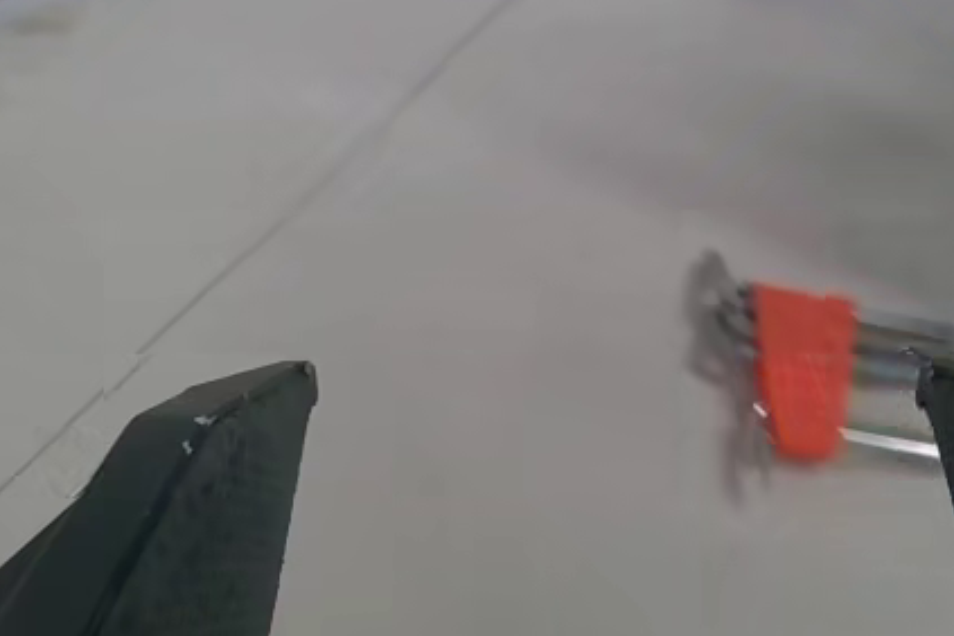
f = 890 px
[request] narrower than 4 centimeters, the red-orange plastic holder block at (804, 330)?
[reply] Yep
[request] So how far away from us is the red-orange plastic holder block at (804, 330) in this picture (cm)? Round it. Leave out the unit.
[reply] 23
